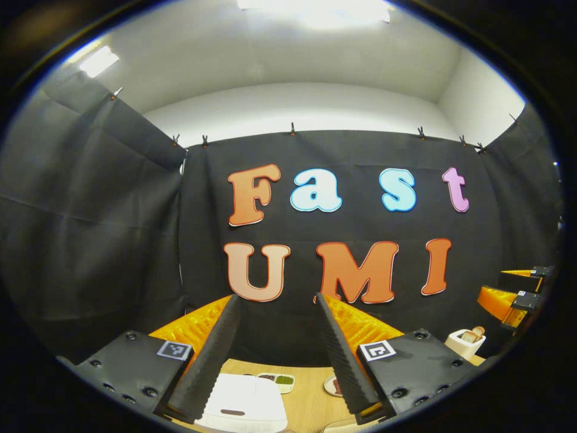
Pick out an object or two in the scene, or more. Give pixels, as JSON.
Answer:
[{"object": "toaster", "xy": [466, 343]}, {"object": "tabletop", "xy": [307, 400]}, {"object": "divided dish", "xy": [276, 379]}]

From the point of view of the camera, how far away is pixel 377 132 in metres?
0.951

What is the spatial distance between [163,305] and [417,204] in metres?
1.378

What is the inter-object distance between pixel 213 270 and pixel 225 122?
1.343 meters

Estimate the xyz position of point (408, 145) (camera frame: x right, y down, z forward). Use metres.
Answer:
(0.699, -0.464, 0.884)

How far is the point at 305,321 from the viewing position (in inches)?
29.00

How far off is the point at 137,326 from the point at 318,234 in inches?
37.78

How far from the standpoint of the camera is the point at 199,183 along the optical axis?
1093 mm

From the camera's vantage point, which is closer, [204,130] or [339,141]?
[339,141]

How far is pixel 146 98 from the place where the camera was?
1567 mm

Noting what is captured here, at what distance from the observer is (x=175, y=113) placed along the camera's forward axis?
67.30 inches

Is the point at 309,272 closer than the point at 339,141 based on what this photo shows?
Yes

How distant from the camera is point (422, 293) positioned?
65.4 centimetres

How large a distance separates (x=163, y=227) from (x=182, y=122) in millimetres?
1487

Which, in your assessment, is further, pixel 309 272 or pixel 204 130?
pixel 204 130

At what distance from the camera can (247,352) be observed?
74.7cm

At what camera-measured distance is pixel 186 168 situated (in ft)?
3.762

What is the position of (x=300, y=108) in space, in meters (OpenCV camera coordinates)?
(0.115, -1.030, 1.384)
